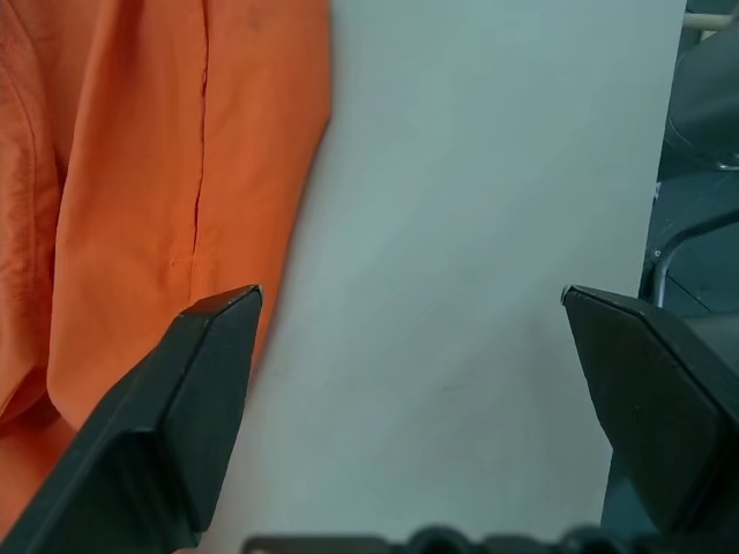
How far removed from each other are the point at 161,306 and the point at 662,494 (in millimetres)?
141

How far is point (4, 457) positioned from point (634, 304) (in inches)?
7.19

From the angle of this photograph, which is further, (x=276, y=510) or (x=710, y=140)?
(x=710, y=140)

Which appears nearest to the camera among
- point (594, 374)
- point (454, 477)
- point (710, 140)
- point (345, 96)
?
point (594, 374)

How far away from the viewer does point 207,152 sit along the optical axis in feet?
0.526

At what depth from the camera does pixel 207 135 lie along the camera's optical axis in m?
0.162

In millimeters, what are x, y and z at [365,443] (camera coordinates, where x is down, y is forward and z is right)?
(50, 137, -1)

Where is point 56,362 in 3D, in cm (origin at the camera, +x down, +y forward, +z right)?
(2.5, 13.5, -9.4)

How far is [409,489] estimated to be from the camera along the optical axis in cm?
13.0

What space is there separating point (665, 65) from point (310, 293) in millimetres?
141

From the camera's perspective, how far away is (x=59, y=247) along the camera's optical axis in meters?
0.144

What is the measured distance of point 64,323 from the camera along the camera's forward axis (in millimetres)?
138

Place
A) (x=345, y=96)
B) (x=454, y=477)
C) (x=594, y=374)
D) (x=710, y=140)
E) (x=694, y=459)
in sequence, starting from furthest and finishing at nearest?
(x=710, y=140)
(x=345, y=96)
(x=454, y=477)
(x=594, y=374)
(x=694, y=459)

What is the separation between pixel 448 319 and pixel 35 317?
131mm

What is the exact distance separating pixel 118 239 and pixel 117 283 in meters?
0.016

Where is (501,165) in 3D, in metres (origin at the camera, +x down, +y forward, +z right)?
(-0.038, 0.152, 0.044)

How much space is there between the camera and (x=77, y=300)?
0.463 ft

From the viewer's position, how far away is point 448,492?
12.7 centimetres

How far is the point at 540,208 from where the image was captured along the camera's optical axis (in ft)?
0.474

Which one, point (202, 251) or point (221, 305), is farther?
point (202, 251)

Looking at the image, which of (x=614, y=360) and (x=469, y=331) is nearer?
(x=614, y=360)

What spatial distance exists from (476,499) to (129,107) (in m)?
0.177

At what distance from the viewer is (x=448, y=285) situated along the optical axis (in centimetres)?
14.3
